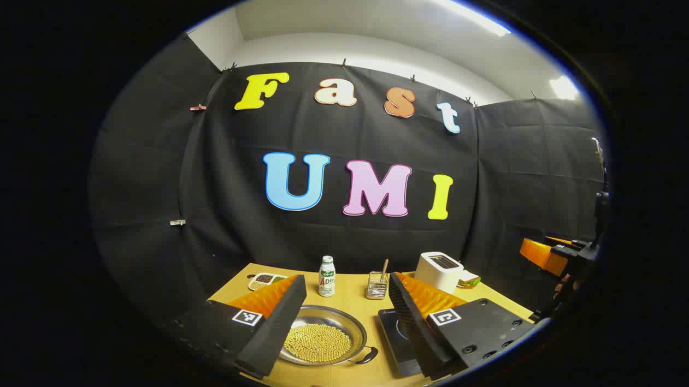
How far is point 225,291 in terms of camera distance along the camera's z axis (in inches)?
18.26

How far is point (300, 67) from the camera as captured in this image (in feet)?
2.81

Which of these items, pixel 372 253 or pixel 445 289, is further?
pixel 372 253

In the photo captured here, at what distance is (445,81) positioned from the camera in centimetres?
94.9

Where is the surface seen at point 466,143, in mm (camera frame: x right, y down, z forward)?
(822, -389, 927)

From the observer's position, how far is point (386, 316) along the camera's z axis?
40.6 centimetres

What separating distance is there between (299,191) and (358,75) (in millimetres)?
925

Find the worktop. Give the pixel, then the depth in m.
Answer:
[353,295], 0.606 m

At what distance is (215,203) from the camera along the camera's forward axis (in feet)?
2.49

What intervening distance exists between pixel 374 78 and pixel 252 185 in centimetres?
106.0

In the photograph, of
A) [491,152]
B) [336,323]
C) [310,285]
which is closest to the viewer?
[336,323]

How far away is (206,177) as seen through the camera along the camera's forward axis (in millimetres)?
762

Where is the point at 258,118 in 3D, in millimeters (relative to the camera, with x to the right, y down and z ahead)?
(-492, -490, 833)

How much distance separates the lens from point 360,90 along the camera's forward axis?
889mm

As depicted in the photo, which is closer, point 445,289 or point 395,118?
point 445,289

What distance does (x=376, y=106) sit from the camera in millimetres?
892

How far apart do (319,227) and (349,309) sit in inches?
18.75

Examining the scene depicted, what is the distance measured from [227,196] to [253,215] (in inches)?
7.38
